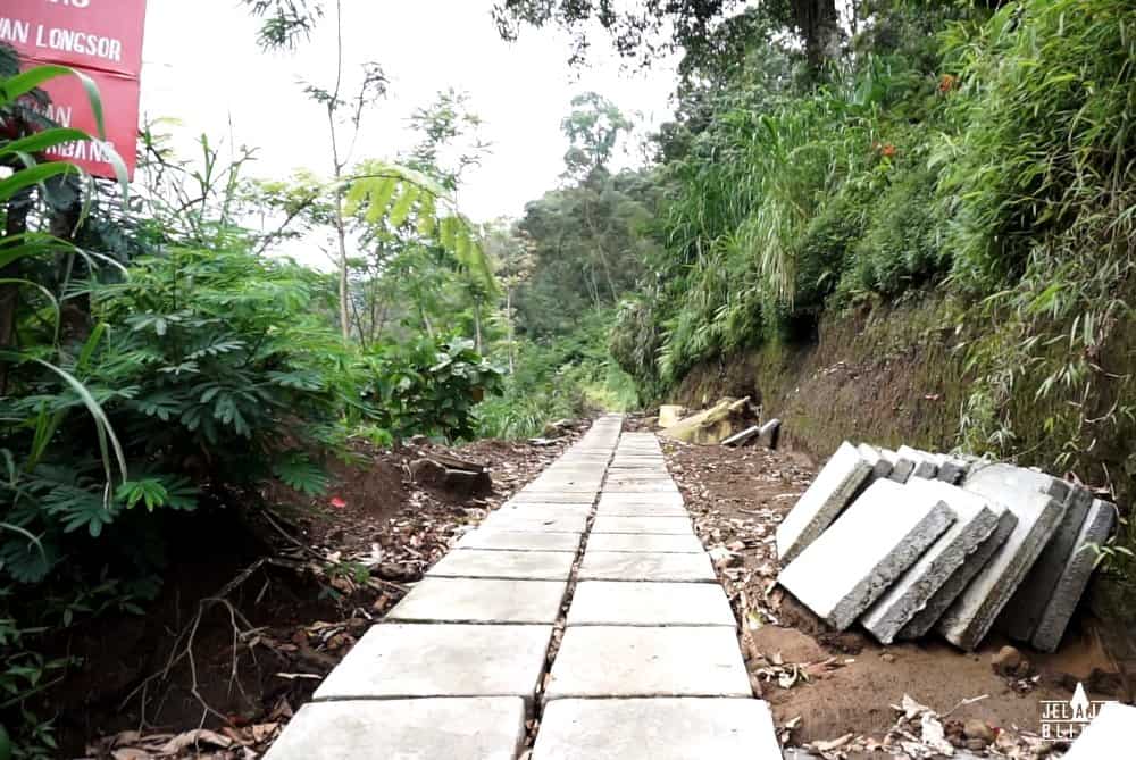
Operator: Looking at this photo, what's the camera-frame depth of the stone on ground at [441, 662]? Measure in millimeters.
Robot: 1907 millimeters.
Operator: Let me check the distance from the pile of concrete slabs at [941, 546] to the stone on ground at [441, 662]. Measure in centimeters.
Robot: 127.6 centimeters.
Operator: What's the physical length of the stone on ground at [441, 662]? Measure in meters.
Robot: 0.546 meters.
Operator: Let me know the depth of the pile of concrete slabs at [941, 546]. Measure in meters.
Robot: 1.938 meters.
